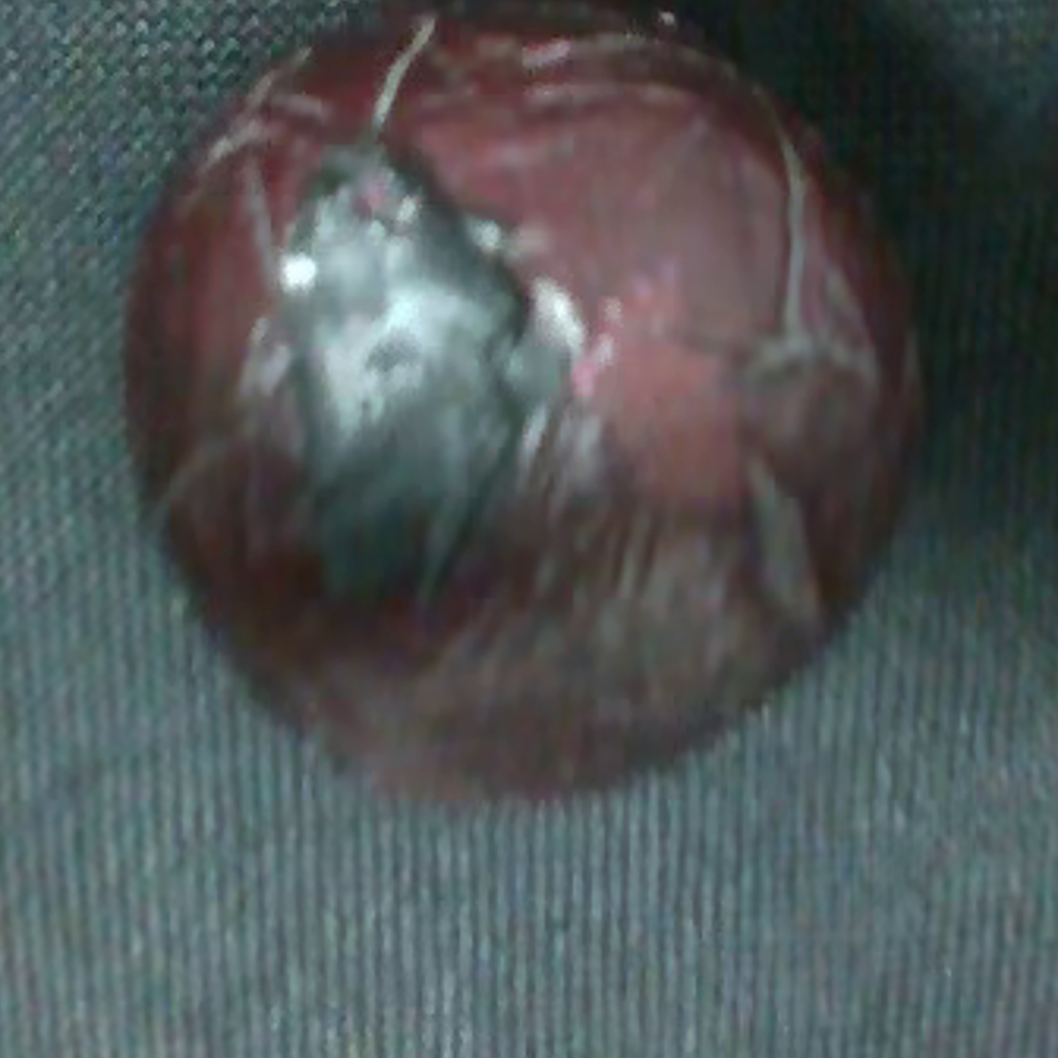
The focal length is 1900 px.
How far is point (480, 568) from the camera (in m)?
0.123
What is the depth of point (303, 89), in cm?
12.9
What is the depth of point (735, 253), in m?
0.125
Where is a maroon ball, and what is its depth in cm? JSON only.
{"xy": [514, 395], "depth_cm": 11.9}
